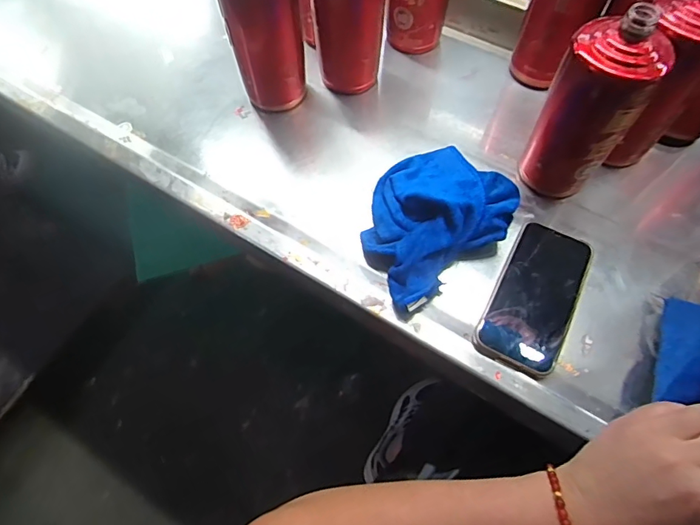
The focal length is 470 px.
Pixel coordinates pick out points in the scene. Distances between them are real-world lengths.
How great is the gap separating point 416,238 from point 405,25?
31.6 cm

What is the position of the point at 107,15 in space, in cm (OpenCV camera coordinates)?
(-57.5, -58.7, 111.6)

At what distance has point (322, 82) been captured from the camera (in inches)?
24.36

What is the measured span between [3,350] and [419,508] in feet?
3.844

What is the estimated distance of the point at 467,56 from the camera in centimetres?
65.9

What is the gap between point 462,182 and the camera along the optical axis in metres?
0.488

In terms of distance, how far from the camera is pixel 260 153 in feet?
1.878

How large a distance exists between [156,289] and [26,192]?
1.589 ft

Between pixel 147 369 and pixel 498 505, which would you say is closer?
pixel 498 505

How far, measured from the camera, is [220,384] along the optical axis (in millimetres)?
1162

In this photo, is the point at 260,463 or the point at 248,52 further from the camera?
the point at 260,463

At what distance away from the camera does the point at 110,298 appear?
48.81 inches

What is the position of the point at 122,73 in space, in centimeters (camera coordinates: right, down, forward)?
(-58.0, -48.4, 120.0)

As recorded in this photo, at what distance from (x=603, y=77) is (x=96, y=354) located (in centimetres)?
120.8

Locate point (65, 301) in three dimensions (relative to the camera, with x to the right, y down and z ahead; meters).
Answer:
(-0.738, 0.102, 1.219)

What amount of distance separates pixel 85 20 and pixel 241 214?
936 mm

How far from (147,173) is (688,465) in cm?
56.2

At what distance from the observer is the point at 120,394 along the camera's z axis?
1.132 metres

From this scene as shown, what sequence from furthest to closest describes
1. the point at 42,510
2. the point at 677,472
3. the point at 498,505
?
the point at 42,510 → the point at 498,505 → the point at 677,472

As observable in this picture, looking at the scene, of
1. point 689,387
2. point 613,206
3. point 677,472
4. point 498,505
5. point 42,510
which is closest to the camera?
point 677,472

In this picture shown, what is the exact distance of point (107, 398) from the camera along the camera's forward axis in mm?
1124

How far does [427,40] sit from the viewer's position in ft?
2.087
